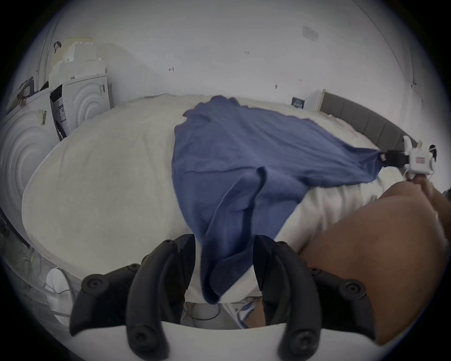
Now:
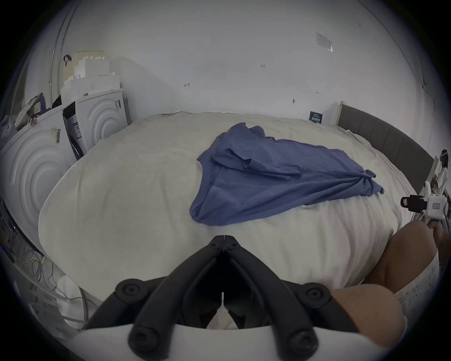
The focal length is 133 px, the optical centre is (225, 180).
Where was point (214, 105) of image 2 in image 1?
[197, 88]
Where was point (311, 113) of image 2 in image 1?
[293, 99]
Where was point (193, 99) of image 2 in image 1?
[176, 82]
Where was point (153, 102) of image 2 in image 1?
[136, 86]
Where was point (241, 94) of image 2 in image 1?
[224, 78]
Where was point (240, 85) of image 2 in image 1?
[223, 69]
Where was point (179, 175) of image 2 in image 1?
[162, 132]
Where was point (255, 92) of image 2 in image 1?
[238, 77]
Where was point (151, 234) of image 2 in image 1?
[130, 175]
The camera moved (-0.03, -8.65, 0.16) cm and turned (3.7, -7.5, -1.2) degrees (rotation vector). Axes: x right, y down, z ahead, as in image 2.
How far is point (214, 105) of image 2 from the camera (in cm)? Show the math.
Same point in image 1: (197, 88)
Lens distortion: too large to triangulate
Estimated depth ≈ 104.1 cm
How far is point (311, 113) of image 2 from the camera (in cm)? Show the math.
Same point in image 1: (293, 99)
Lens distortion: too large to triangulate
Estimated depth ≈ 106.7 cm
